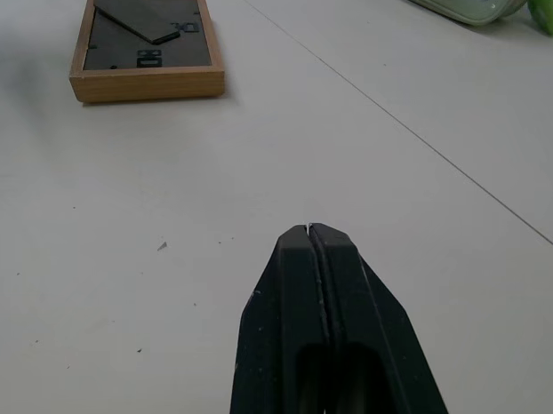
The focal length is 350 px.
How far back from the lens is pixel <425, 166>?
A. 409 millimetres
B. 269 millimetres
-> B. 269 millimetres
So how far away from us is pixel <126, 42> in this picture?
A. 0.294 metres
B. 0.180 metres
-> A. 0.294 metres
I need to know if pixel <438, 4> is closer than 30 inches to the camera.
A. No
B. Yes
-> B. Yes
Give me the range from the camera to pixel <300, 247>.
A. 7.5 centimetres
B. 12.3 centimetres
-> A. 7.5 centimetres
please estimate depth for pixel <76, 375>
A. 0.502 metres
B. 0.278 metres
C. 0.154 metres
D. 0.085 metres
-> C. 0.154 metres
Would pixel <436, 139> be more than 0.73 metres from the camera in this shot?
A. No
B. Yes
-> A. No
